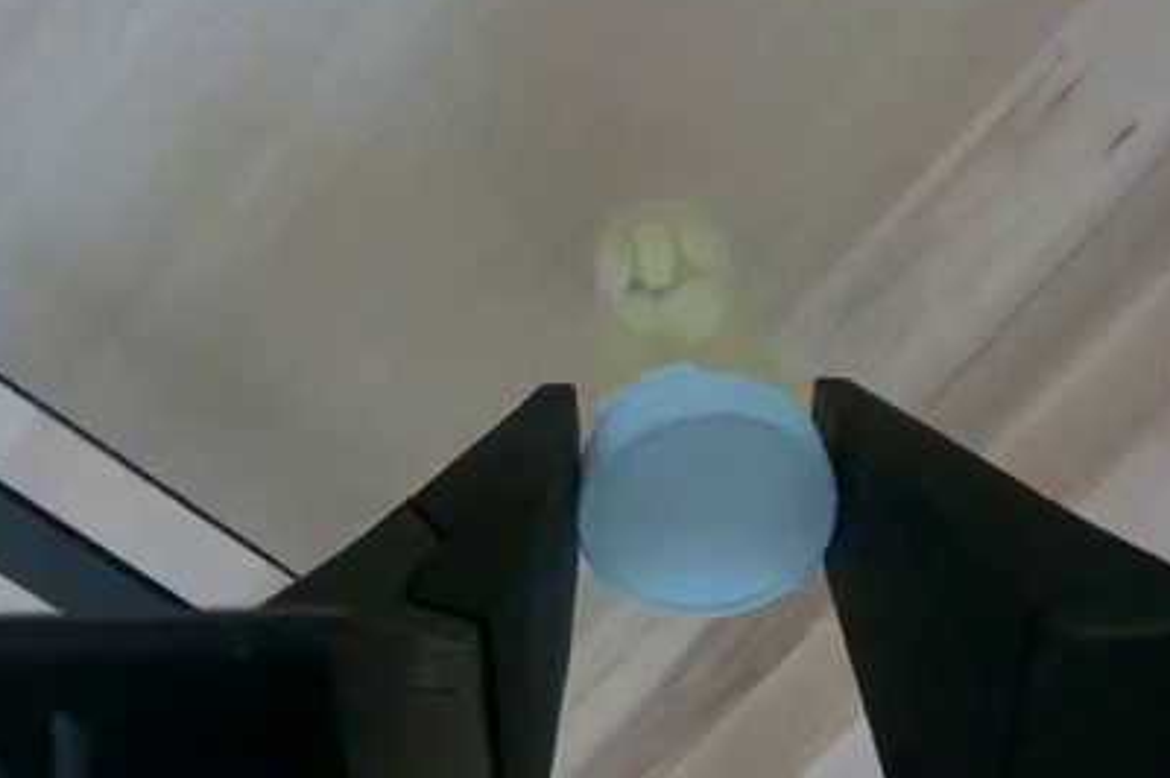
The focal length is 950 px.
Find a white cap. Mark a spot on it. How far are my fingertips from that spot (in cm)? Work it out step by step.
Where the fingertips would meet: at (691, 430), depth ≈ 11.0 cm
White cap: at (706, 475), depth ≈ 9.1 cm
Ahead = object depth − fingertip depth = 9.1 − 11.0 = -1.9 cm
Right of the fingertips ≈ 0.0 cm
Down from the fingertips ≈ 0.1 cm
Distance = √(ahead² + right² + down²) = √((-1.9)² + 0.0² + 0.1²) = 1.9 cm
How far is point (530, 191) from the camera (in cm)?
15.5
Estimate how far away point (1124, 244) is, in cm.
32.8
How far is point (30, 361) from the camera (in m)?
0.15
